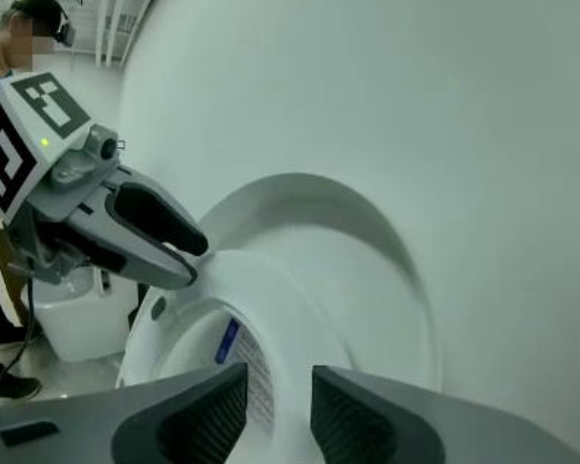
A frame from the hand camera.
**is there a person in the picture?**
yes, at the left edge

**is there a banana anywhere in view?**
no, there's no banana in view.

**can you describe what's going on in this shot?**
a grey gripper with black-and-white square markers reaches in from the left, its tips by a white ring-shaped object in front of a big smooth white surface with a round recess. another pair of dark-padded gripper fingers shows along the bottom edge. someone wearing a dark cap and some headgear is partly visible on the left, with a white bin-like thing on the floor behind the gripper.

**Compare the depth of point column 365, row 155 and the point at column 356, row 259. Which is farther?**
point column 365, row 155

